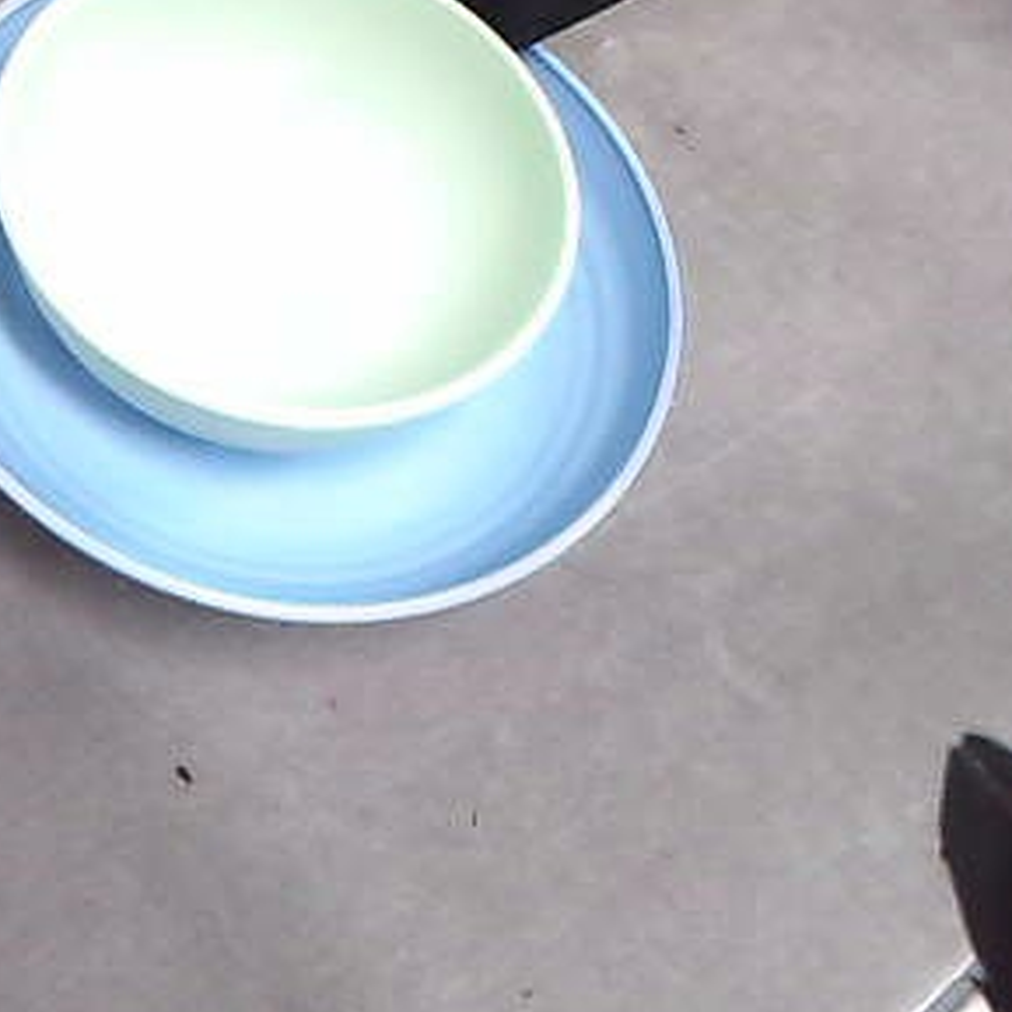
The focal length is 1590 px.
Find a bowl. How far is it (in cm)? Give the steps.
Position in the image: (285, 180)
Opposite edges: (29, 290), (531, 75)
Size in the image = sqrt((531 - 29)^2 + (290 - 75)^2) = 546 px
Actual size: about 15.3 cm
Depth = focal length * actual size / size in the image = 1590 * 15.3 / 546 = 44.6 cm
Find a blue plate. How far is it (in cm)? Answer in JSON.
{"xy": [432, 513], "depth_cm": 43.2}
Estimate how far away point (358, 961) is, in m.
0.379
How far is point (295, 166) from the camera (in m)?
0.462
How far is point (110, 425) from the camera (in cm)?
42.0
